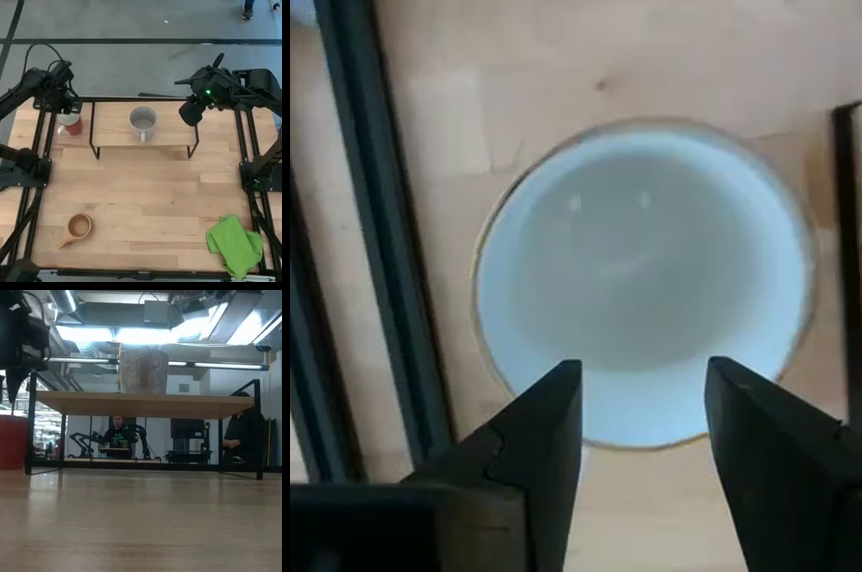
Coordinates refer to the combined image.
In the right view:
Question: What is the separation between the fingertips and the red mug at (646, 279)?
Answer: 5.4 inches

